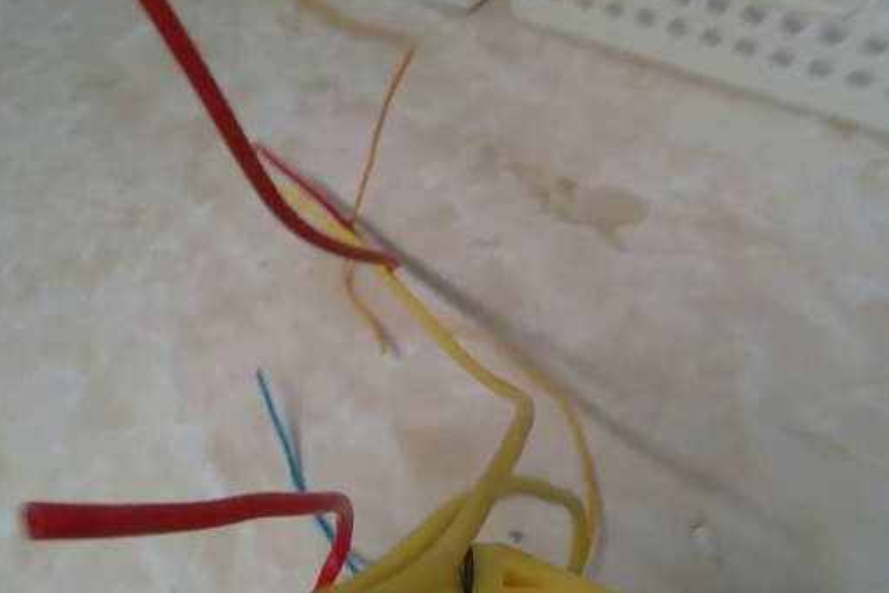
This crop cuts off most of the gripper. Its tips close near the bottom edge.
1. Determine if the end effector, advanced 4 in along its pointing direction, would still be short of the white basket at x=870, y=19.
yes
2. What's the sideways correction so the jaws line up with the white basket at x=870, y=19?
14.0 cm right
